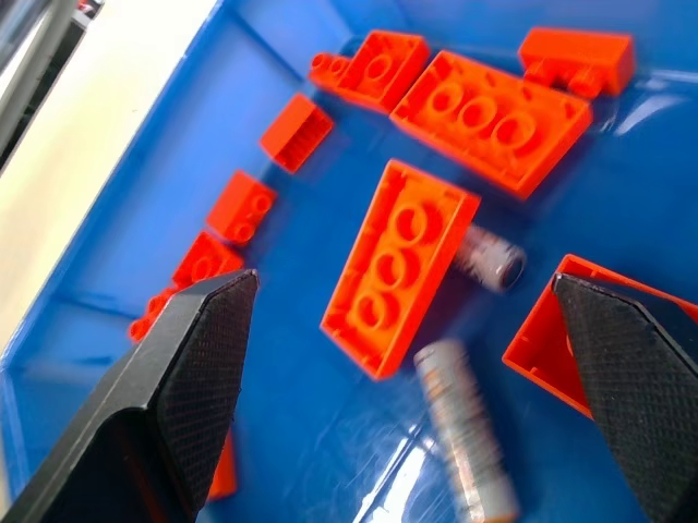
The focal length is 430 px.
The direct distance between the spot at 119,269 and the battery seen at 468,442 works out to 170 mm.
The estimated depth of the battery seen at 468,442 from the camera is 111 mm.
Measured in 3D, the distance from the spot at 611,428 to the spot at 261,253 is 155 mm.
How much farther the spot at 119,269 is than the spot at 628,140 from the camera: 78 mm.
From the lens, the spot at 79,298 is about 196 mm away.
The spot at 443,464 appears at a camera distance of 125 mm.
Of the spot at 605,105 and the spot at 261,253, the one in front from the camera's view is the spot at 605,105.
